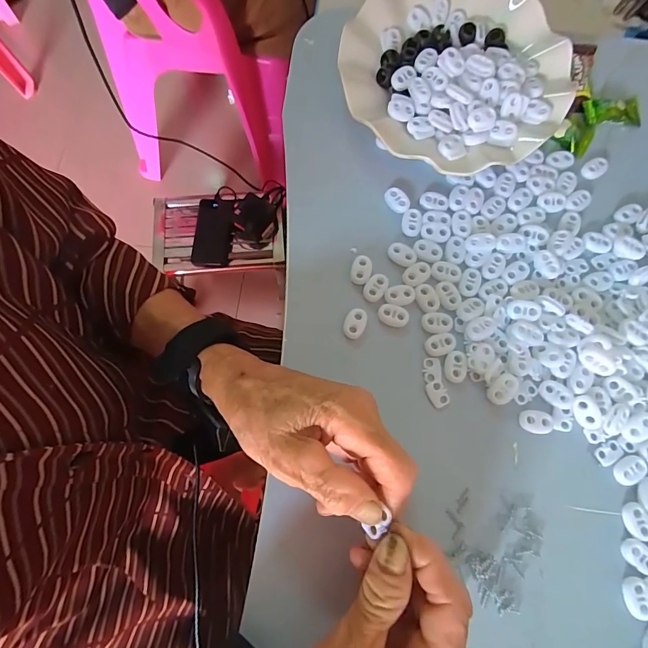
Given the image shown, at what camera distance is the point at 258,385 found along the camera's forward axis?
0.21 m

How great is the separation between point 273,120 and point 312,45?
2.494 feet

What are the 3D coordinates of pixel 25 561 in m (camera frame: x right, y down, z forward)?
(-0.170, 0.135, 0.218)

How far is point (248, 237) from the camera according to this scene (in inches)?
32.53

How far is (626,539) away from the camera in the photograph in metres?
0.24

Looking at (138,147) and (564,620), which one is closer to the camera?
(564,620)

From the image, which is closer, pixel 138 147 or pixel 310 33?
pixel 310 33

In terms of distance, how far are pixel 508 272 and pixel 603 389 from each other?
0.10 meters

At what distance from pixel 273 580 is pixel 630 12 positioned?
2.145 feet

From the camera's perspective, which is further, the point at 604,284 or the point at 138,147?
the point at 138,147

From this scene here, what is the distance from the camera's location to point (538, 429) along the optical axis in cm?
25.4

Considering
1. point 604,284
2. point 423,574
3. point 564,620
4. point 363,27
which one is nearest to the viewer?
point 423,574

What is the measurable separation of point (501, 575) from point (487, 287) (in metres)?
0.18

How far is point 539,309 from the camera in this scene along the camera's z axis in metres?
0.27

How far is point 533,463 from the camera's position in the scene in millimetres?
253

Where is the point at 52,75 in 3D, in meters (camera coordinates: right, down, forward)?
(-1.245, -1.140, 1.753)

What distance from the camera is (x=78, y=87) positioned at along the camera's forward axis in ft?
5.89

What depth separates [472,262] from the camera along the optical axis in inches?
11.07

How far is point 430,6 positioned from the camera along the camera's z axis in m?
0.31

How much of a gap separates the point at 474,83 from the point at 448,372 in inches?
8.63

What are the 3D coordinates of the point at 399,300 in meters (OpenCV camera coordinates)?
(0.054, -0.017, 0.276)

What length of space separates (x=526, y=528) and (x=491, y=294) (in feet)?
0.51

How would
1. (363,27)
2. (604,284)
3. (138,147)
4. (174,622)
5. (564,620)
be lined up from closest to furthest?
(564,620) < (604,284) < (363,27) < (174,622) < (138,147)
